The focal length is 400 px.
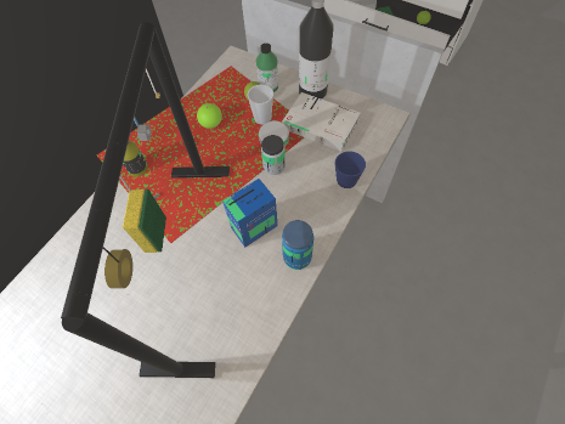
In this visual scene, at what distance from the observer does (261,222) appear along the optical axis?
3.075 feet

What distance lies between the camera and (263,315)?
0.913 metres

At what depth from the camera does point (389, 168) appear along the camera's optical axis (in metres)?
1.608

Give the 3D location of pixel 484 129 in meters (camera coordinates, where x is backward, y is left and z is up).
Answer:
(-2.021, -1.000, 0.414)

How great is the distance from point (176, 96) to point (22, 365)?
681 millimetres

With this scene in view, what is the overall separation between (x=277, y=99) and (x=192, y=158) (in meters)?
0.365

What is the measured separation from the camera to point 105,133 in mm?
1470

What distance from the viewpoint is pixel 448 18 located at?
2.033 meters

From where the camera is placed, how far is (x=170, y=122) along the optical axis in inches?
46.32

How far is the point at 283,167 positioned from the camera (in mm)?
1066

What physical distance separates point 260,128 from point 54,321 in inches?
27.85

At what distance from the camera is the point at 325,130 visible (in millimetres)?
1109

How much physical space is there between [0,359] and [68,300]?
0.631 m

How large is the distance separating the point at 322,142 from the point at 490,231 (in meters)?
1.050

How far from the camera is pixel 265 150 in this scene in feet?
3.246

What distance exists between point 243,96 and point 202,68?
1224mm

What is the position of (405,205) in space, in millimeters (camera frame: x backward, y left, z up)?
(-1837, -551, 31)

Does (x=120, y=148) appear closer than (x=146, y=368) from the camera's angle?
Yes

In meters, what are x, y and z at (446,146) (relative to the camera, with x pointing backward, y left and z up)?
(-1.980, -0.798, 0.323)

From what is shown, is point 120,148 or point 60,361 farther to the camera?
point 60,361
